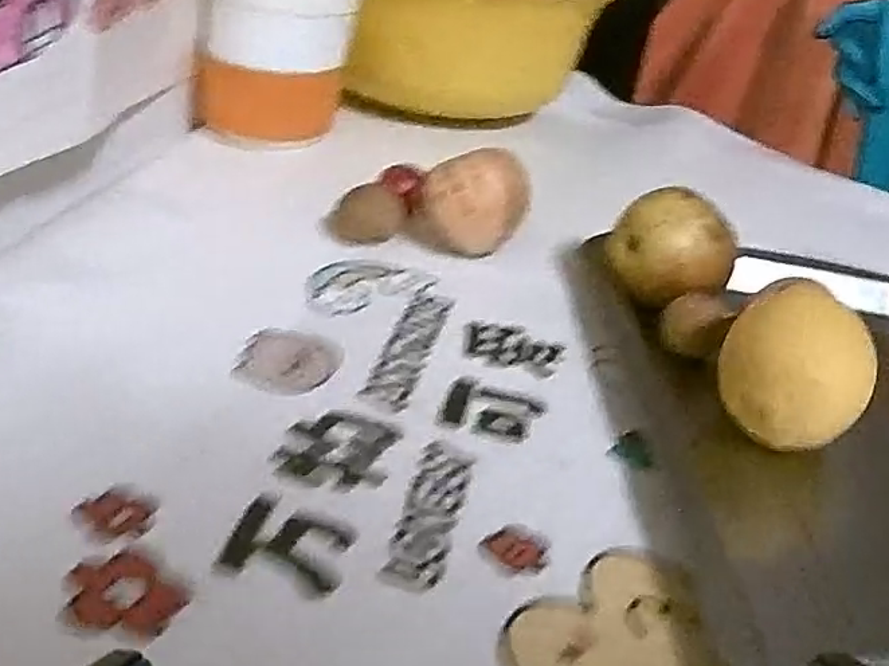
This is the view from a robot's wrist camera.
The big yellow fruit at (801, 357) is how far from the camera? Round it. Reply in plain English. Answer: The picture puts the big yellow fruit at (801, 357) at a depth of 32 centimetres.
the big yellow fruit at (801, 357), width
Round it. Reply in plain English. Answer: The width of the big yellow fruit at (801, 357) is 5 centimetres.
